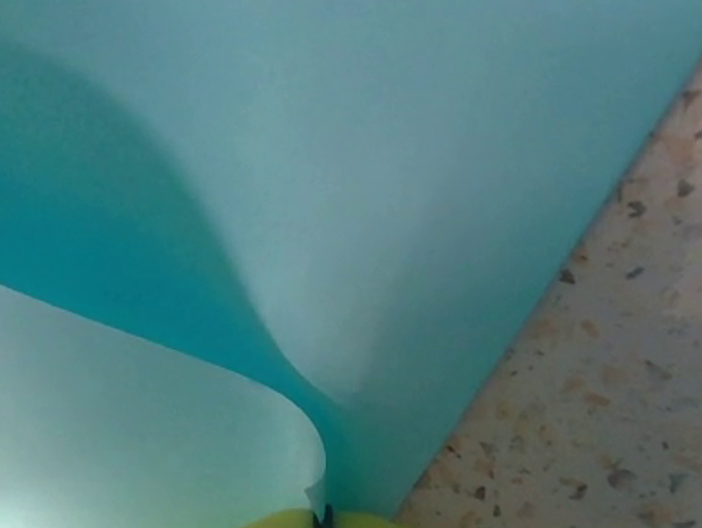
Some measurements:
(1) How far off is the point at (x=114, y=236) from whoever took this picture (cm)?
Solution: The depth is 9.5 centimetres.
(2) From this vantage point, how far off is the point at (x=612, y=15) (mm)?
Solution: Maybe 76 millimetres.
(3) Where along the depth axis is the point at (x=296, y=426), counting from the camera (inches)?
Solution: About 3.7 inches from the camera.
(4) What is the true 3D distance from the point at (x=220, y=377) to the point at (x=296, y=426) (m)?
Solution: It comes to 0.012 metres.
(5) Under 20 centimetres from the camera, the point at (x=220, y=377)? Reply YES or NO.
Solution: YES.
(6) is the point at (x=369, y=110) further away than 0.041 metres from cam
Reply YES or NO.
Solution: YES.
